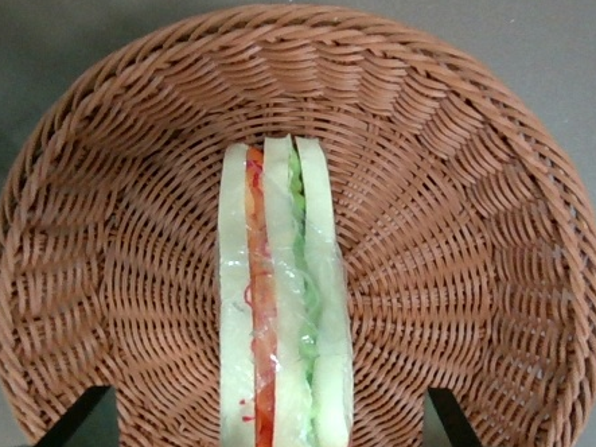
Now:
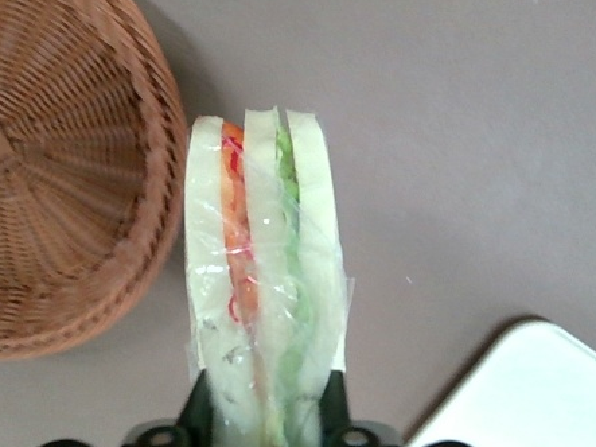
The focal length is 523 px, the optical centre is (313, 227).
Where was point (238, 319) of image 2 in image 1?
moved
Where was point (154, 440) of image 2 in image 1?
on the gripper
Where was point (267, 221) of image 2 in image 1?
moved
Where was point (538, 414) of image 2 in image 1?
out of view
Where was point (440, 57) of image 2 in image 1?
out of view
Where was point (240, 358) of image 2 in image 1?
moved
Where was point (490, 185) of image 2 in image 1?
out of view
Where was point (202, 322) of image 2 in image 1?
moved
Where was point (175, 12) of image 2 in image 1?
hidden
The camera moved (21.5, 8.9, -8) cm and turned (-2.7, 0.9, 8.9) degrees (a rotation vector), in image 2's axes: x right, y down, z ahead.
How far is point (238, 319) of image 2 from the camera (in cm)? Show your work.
Match in image 1: it moved, so can't triangulate
Estimated depth ≈ 13.2 cm
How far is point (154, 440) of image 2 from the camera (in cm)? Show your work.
Match in image 1: it moves with the camera, so can't triangulate
Estimated depth ≈ 11.4 cm
